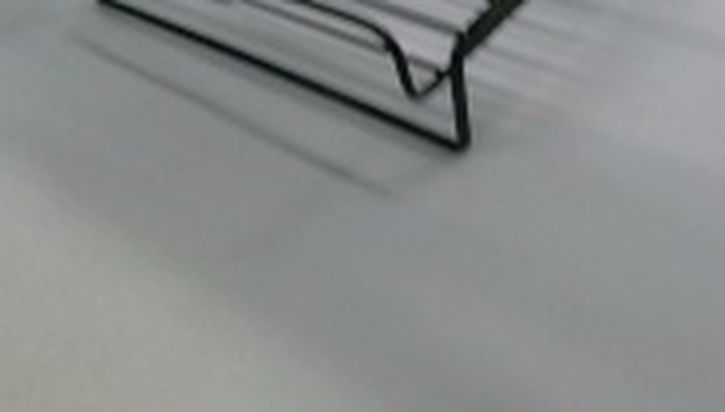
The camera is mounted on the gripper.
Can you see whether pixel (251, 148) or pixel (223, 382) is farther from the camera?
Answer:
Pixel (251, 148), I'd say.
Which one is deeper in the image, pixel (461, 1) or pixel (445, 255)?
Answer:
pixel (461, 1)
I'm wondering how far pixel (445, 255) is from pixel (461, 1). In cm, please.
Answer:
Looks like 12.6 cm.
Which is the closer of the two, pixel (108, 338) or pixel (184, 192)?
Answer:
That would be pixel (108, 338).
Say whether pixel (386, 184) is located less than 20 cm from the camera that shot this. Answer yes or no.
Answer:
no
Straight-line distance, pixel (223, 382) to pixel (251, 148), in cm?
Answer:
I get 9.3 cm.
